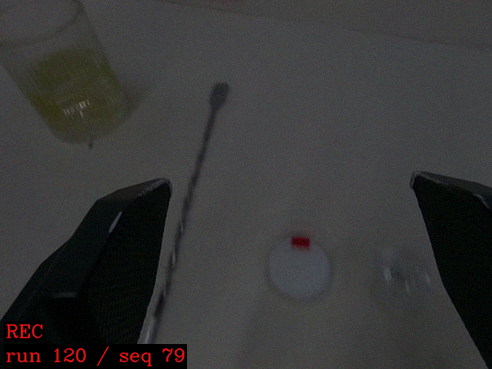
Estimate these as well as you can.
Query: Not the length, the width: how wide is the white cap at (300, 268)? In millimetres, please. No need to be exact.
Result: The white cap at (300, 268) is roughly 39 mm across.
